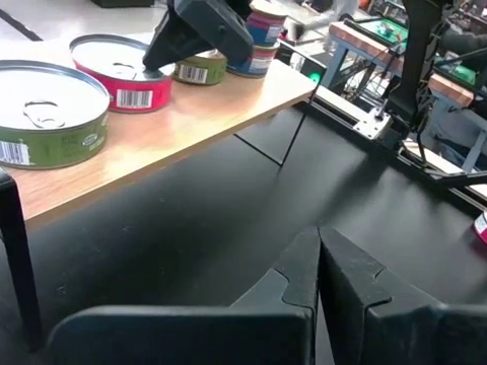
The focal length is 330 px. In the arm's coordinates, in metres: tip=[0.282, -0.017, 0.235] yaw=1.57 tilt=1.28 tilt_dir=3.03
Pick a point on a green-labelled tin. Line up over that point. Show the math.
Green-labelled tin: pixel (25, 110)
Spot straight below the gripper: below the image
Offset right in the image ≈ -0.161 m
Offset up in the image ≈ 0.110 m
Image right, in the arm's axes = (cos(yaw), sin(yaw)) = (cos(1.57), sin(1.57)) = (0.001, 1.000)
Image up, in the arm's axes = (-sin(yaw), cos(yaw)) = (-1.000, 0.001)
Move = offset right · image right + offset up · image up = -0.161 · (0.001, 1.000) + 0.110 · (-1.000, 0.001) = (-0.110, -0.161) m
Goal = tip + move = (0.282, -0.017) + (-0.110, -0.161) = (0.172, -0.178) m
Length of the move = √((-0.110)² + (-0.161)²) = 0.195 m
Already lined up (within 0.02 m)? 0.195 ≥ 0.02, so no
